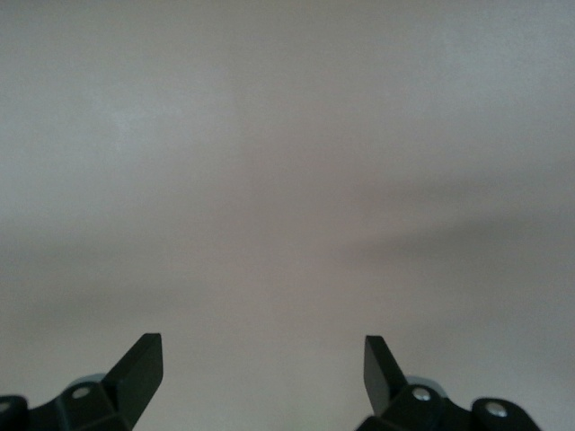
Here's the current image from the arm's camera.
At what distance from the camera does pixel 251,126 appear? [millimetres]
I'd say 483 mm.
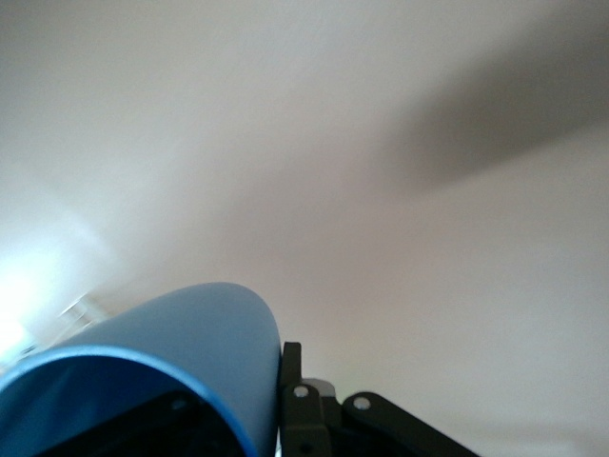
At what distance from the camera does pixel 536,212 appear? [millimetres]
I'd say 304 mm.
